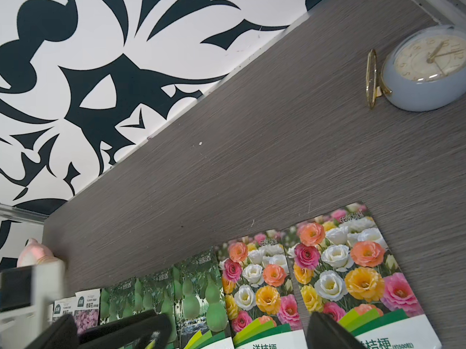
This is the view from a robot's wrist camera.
How far across, left or right, is the pale blue clock seen at column 430, row 69 from the jaws?
right: 10 inches
How much more must the gripper move forward for its fingers to be level with the pale blue clock seen at column 430, row 69?
9 inches
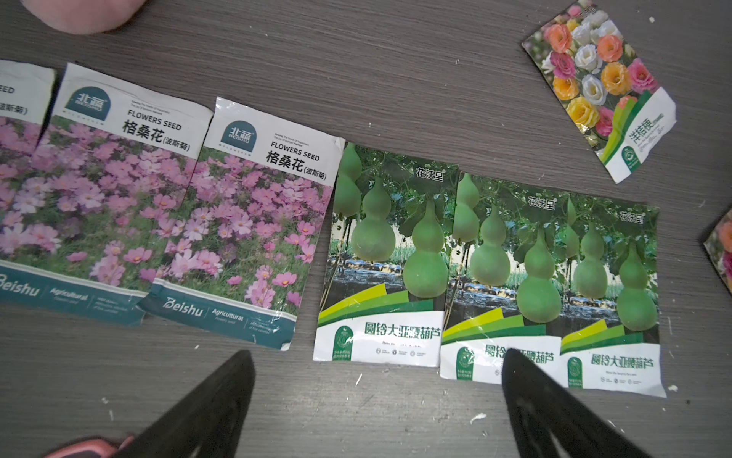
How far across, left or right, is the purple-pink flower packets seen at column 253, row 222 from the jaws?
left: 4 inches
How much more must the gripper move forward for its fingers to be level with the purple-pink flower packets seen at column 253, row 222?
5 inches
